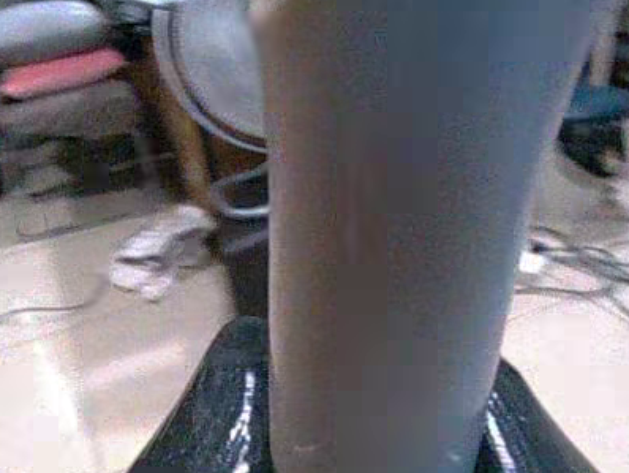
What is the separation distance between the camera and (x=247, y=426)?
61mm

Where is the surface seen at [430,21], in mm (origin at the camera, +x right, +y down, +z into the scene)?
(9, -16, 51)

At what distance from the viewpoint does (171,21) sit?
108.6 centimetres

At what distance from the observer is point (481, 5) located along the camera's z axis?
0.050 m

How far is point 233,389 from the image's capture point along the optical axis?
64mm

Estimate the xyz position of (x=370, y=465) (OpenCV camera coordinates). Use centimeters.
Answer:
(0.5, 2.0, 5.6)

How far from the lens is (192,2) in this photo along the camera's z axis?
1093 mm

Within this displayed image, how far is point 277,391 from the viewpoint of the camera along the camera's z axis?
0.059 metres

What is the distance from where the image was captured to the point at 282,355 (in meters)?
0.057

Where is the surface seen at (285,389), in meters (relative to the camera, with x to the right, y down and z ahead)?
(-0.003, 0.014, 0.058)

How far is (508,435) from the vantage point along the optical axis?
6.2cm

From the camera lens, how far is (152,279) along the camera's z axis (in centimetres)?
149.0
